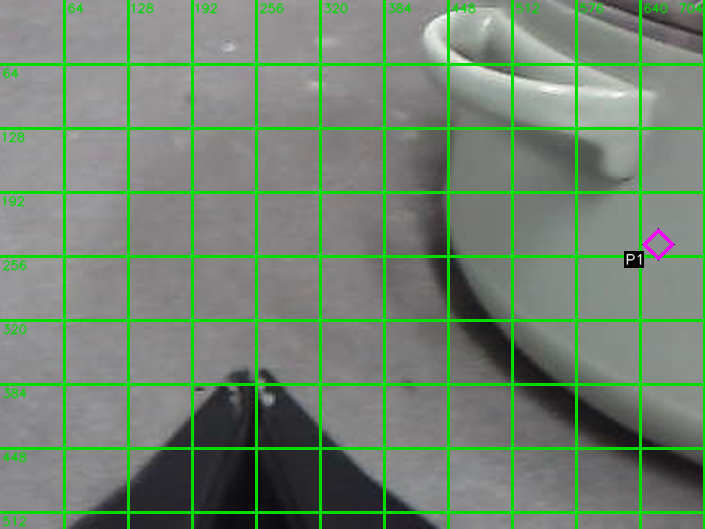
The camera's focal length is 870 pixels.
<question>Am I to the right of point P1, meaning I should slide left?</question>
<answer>Nope</answer>
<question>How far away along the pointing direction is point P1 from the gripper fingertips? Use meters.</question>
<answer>About 0.095 m, forward only.</answer>
